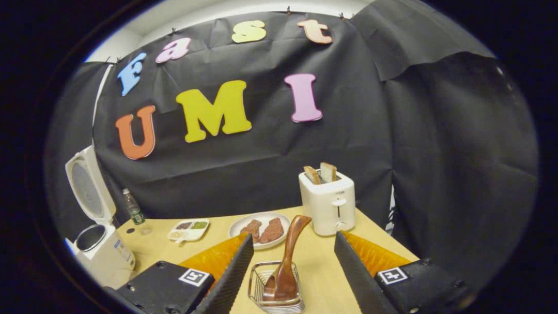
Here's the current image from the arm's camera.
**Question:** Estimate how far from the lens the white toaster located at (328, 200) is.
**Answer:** 37.3 centimeters.

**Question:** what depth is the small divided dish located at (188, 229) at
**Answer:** 51.0 centimeters.

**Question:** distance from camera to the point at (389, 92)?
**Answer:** 70.8 centimeters.

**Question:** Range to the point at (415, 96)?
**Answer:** 54.6 centimeters.

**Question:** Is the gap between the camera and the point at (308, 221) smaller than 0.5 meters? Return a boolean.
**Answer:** True

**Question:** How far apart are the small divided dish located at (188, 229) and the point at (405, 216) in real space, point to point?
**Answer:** 109.7 centimeters.

